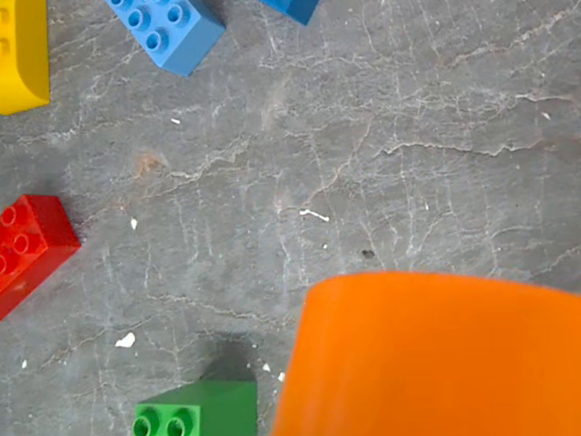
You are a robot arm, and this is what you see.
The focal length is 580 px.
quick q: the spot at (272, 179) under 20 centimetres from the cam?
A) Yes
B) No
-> B)
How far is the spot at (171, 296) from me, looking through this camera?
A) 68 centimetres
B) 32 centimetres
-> B)
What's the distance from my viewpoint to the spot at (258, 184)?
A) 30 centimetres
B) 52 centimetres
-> A)
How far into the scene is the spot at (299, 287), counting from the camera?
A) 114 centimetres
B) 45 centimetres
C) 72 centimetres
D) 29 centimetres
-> D)
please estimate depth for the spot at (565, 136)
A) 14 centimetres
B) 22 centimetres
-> B)
